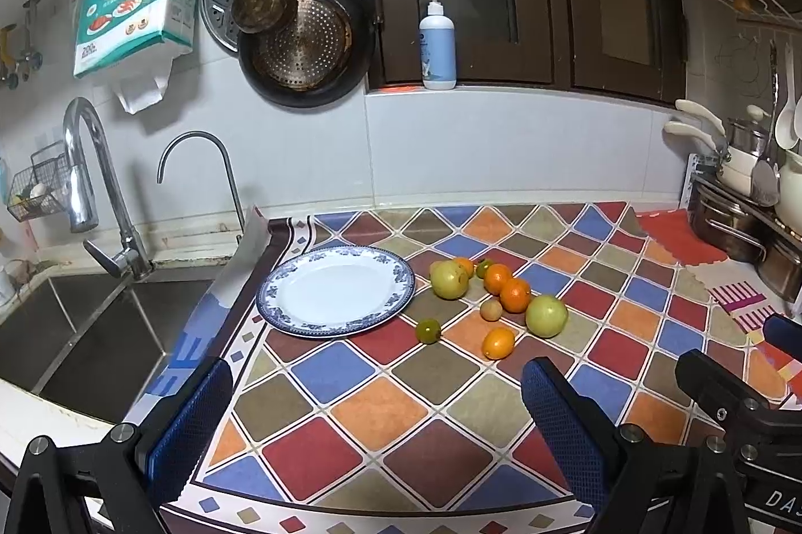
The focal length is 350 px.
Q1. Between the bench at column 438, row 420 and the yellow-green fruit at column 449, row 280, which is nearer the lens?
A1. The bench.

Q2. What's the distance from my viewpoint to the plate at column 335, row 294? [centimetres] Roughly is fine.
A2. 48 cm.

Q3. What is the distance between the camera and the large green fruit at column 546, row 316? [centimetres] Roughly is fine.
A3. 35 cm.

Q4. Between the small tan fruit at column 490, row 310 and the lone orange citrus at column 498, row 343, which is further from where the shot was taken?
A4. The small tan fruit.

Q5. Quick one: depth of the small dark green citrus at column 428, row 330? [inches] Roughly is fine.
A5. 15 in.

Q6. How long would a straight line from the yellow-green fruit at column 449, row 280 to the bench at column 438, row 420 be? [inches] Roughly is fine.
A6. 7 in.

